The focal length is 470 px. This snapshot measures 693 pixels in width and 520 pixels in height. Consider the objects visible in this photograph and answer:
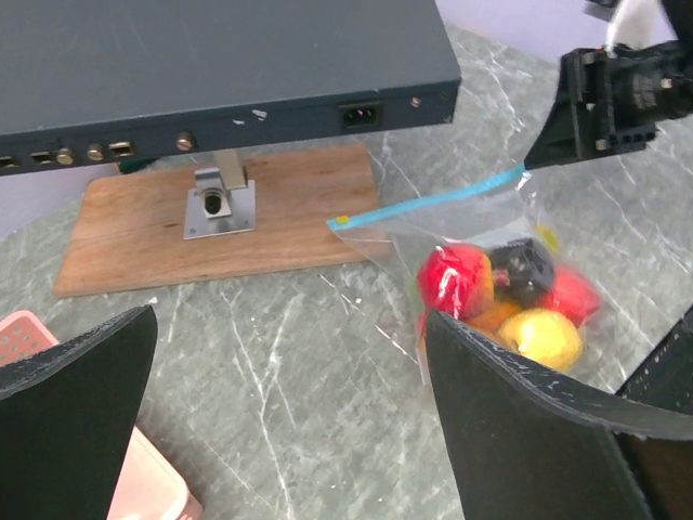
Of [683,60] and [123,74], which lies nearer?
[123,74]

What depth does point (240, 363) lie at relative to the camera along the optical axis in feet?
1.69

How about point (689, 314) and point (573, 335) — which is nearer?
point (573, 335)

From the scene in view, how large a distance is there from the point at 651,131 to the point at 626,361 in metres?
0.23

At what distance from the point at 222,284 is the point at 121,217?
0.20 m

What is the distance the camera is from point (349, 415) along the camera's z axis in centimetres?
47.7

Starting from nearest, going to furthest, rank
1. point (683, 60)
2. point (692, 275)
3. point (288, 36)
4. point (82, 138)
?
point (82, 138), point (288, 36), point (683, 60), point (692, 275)

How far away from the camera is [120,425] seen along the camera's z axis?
11.7cm

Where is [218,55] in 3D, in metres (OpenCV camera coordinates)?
(-0.098, -0.155, 0.348)

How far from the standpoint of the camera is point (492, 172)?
2.255 feet

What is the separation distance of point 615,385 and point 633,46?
322 mm

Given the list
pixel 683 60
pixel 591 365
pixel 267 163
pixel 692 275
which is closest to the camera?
pixel 683 60

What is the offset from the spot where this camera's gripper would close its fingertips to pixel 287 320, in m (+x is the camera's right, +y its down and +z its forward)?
(-0.052, 0.053, 0.401)

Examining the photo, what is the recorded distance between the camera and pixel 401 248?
601 millimetres

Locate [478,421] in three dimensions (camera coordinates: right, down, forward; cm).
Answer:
(2.9, 3.5, 10.5)

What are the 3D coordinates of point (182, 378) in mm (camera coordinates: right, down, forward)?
(-184, 133, 507)

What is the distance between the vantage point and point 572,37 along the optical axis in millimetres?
818

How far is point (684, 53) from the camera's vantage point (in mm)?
386

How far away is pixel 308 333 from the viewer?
0.54 meters

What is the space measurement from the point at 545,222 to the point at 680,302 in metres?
0.17

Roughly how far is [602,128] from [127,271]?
558mm

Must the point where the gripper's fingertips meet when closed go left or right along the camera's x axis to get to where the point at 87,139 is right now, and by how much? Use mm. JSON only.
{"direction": "left", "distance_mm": 173}

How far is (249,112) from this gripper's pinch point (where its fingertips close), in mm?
223

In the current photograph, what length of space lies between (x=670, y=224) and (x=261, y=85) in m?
0.55

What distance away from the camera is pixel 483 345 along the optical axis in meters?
0.11

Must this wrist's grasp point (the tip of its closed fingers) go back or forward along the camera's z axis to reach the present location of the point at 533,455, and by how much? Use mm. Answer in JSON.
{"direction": "back", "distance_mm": 68}

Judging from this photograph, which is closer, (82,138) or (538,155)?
(82,138)
